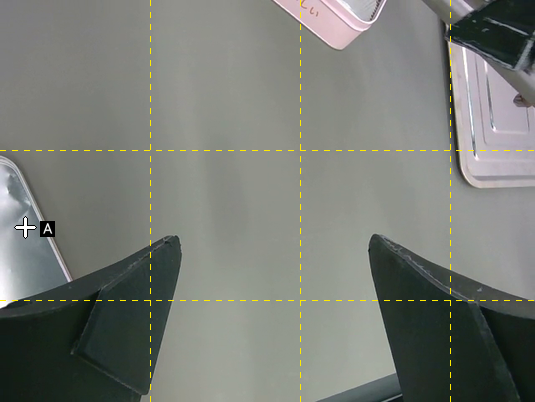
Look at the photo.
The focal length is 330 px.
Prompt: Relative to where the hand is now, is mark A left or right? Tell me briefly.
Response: Confirmed: left.

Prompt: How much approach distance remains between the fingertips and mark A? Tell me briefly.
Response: About 2.8 inches, forward only.

